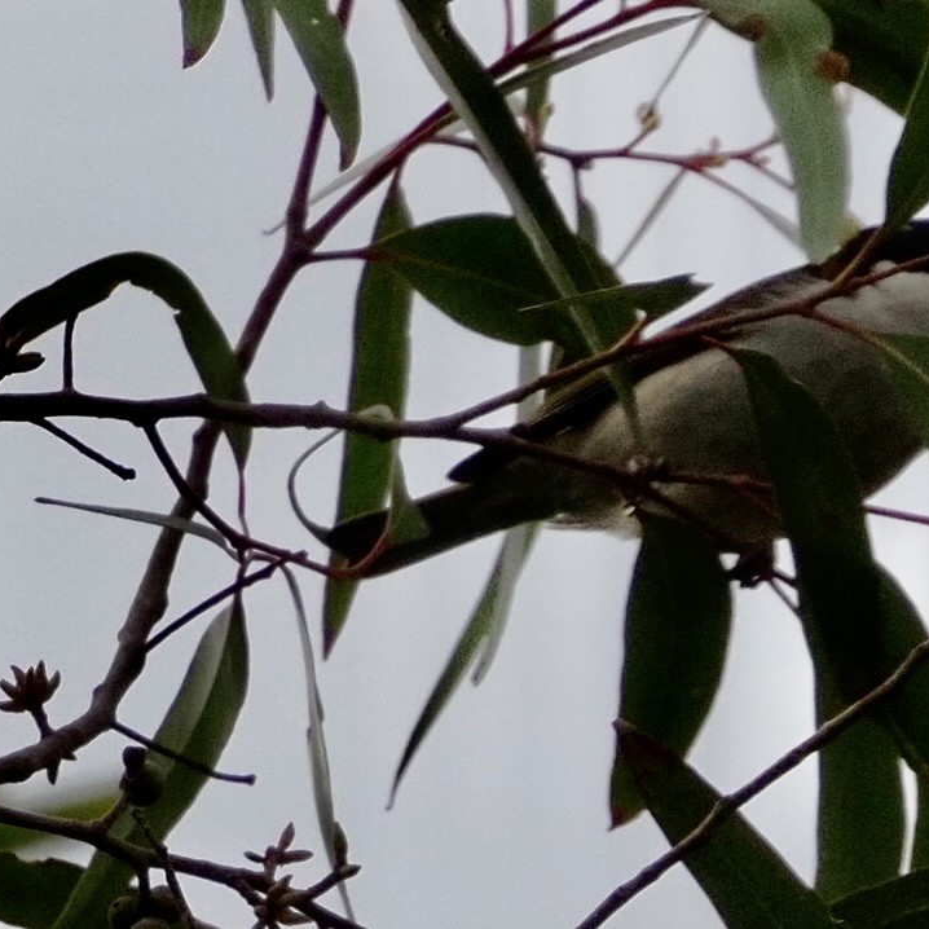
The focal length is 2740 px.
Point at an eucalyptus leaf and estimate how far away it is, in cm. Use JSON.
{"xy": [369, 390], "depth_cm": 47.9}
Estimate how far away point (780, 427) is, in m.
0.426
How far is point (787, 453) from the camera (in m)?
0.427
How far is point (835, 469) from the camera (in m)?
0.426
